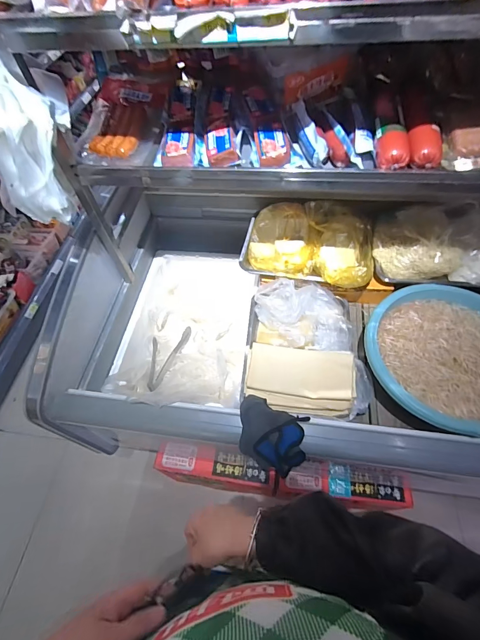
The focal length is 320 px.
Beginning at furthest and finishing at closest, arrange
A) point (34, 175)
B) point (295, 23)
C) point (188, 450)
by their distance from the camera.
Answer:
point (188, 450) → point (34, 175) → point (295, 23)

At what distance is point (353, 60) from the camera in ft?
2.190

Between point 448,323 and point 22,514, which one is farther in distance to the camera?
point 22,514

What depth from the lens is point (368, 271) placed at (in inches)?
34.44

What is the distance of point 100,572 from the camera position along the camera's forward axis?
4.031 feet

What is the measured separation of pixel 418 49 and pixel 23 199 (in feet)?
2.727

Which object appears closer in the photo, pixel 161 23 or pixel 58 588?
pixel 161 23

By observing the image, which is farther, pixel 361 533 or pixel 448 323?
pixel 448 323

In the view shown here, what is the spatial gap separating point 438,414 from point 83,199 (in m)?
0.947

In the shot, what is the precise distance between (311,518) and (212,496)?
3.410 ft

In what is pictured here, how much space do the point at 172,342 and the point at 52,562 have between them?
3.257 feet

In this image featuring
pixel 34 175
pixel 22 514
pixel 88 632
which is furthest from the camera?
pixel 22 514

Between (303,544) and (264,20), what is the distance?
2.237 ft

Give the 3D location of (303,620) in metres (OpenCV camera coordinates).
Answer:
(0.043, 0.205, 0.221)

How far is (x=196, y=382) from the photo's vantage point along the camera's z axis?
0.928 m

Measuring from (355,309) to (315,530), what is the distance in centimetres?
75.6

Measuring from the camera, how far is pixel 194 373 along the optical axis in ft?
3.166

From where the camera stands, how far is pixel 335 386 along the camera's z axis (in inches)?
30.97

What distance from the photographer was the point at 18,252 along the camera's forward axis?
1.759 meters

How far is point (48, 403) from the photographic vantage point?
75.7cm

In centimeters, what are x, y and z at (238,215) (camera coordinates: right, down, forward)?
(-0.6, -40.1, 123.9)

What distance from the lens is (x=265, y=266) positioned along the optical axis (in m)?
0.962

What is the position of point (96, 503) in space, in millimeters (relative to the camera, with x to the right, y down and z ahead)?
(-593, 761, 1344)
